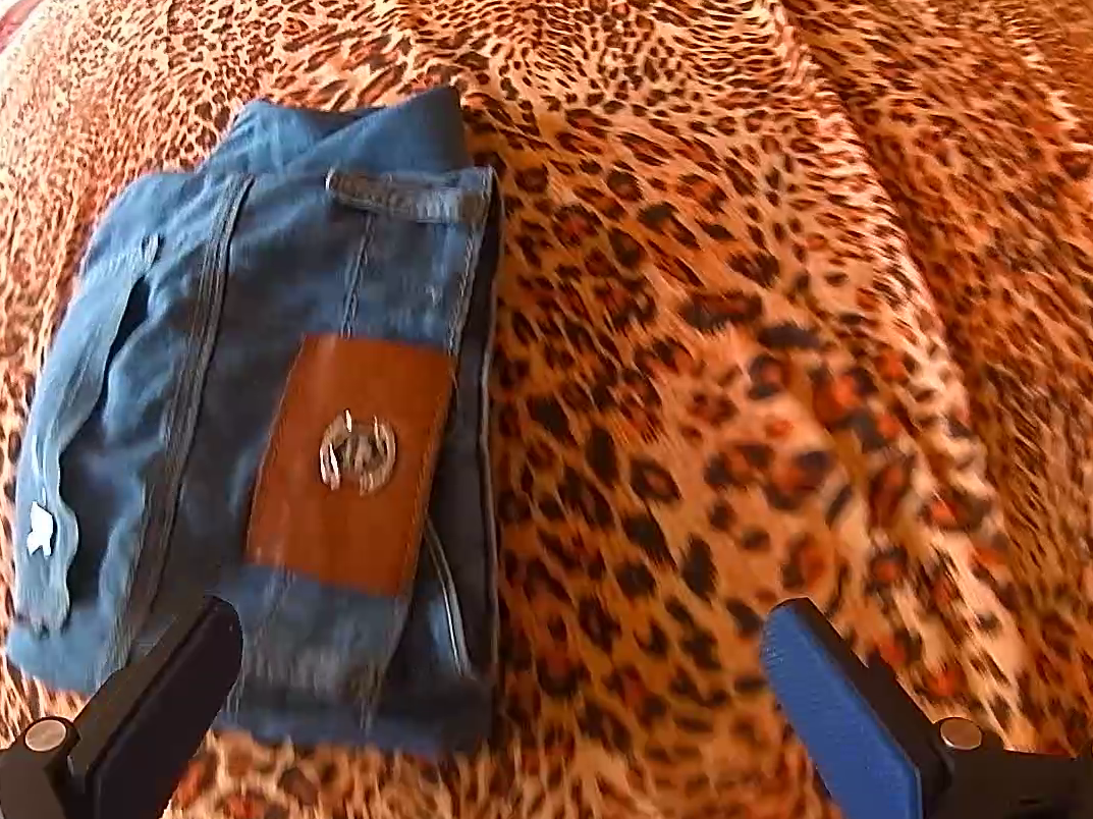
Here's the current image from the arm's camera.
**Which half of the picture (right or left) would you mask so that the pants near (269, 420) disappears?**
Left.

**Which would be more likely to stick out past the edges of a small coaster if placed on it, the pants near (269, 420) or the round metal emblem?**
The pants.

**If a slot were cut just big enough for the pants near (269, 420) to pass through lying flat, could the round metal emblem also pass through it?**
Yes.

